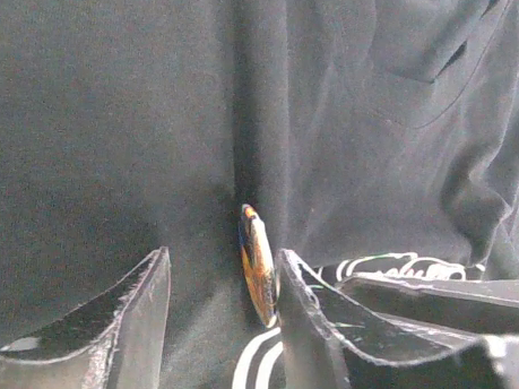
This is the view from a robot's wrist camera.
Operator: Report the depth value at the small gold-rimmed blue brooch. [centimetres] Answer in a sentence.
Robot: The small gold-rimmed blue brooch is at a depth of 15.6 centimeters.
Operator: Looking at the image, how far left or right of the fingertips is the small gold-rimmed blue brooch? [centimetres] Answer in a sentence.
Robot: The off-center distance of the small gold-rimmed blue brooch from the gripper centerline is 1.3 centimeters to the right.
